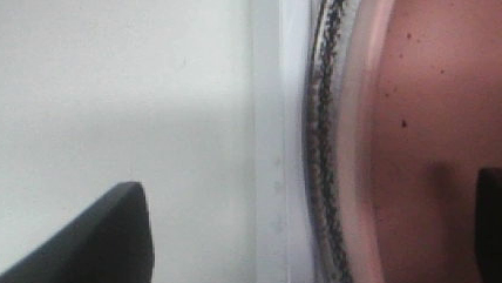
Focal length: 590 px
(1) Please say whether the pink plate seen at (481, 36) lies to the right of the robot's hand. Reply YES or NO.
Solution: YES
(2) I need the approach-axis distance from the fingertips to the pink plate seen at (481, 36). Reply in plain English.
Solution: In the gripper's forward direction, the gap from the tips to the pink plate seen at (481, 36) measures 5.0 centimeters.
